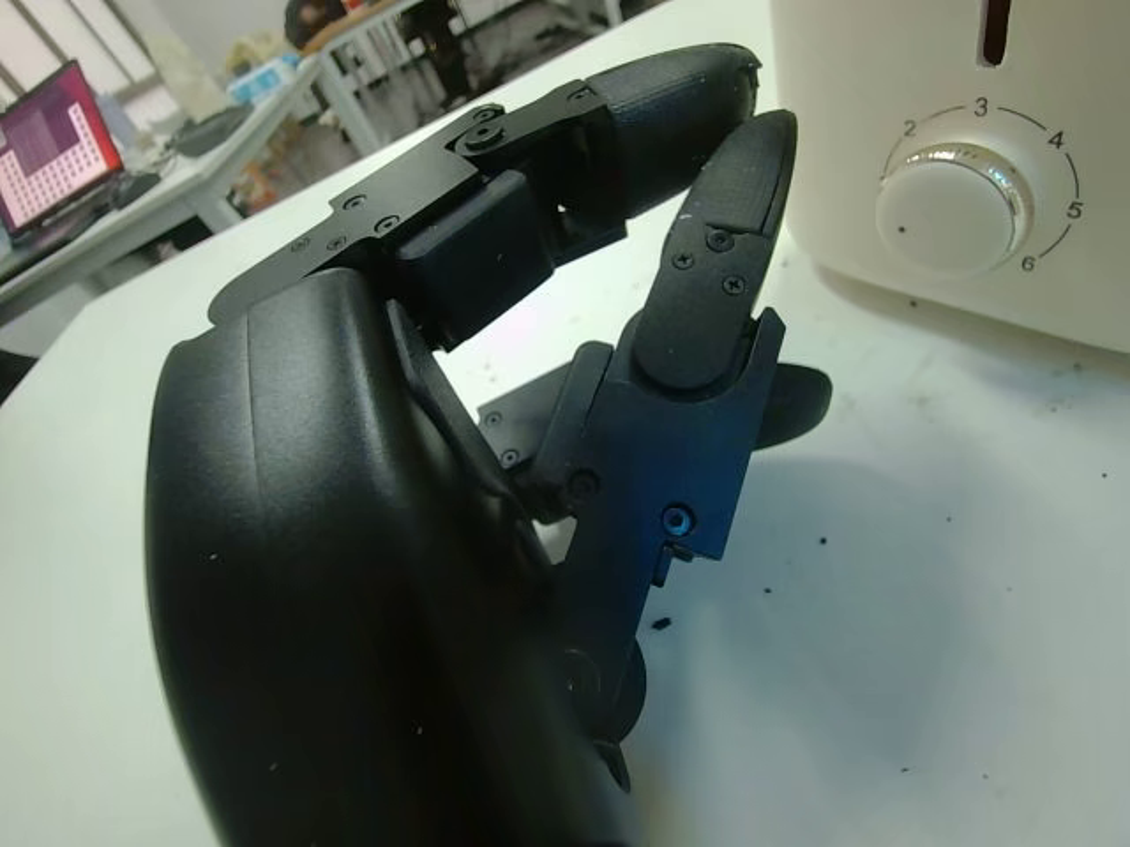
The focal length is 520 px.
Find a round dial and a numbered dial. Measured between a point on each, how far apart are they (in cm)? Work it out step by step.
Round dial: pixel (956, 210), depth ≈ 10.3 cm
Numbered dial: pixel (979, 184), depth ≈ 9.7 cm
Difference in the image plane ≈ 0.3 cm
Depth difference = 10.3 - 9.7 = 0.6 cm
Distance = √(difference in the image plane² + depth difference²) = √(0.3² + 0.6²) = 0.7 cm
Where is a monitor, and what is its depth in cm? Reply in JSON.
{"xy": [57, 145], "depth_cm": 87.5}
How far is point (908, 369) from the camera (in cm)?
13.8
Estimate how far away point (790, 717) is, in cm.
9.9
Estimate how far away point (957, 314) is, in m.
0.143
